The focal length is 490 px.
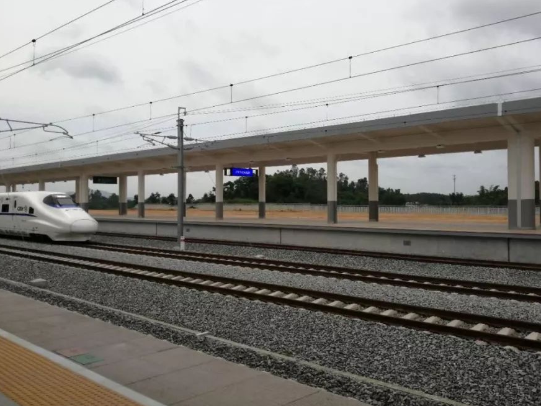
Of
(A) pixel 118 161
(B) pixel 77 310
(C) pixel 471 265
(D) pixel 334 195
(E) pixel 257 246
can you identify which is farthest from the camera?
(A) pixel 118 161

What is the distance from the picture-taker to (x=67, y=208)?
22499mm

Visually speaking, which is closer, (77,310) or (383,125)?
(77,310)

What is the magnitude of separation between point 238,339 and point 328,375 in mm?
2002

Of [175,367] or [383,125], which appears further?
[383,125]

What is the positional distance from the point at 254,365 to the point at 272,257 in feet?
38.7

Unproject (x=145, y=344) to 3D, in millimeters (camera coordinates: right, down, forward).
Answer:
(-1623, 1843, 6527)

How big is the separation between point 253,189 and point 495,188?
34697mm

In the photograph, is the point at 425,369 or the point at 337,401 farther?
the point at 425,369

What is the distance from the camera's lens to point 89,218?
23.0 meters

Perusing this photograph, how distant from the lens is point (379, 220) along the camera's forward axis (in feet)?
111

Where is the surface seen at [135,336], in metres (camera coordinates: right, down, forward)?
(-1.87, 1.84, 6.96)

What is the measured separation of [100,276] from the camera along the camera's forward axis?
12.9 metres

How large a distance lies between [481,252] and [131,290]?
11.5m

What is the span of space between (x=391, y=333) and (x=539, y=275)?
770cm

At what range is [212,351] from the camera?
6.49 m

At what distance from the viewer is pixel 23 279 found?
42.2 ft

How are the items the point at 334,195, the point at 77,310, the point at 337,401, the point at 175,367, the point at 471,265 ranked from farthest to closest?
the point at 334,195
the point at 471,265
the point at 77,310
the point at 175,367
the point at 337,401

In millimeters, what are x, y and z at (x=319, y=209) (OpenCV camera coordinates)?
(6080, 788, 60319)

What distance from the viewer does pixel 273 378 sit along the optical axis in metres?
5.21

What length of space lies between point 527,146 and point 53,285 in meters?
19.2

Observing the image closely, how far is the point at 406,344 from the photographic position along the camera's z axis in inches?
259

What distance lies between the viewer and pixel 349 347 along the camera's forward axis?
6.51 meters
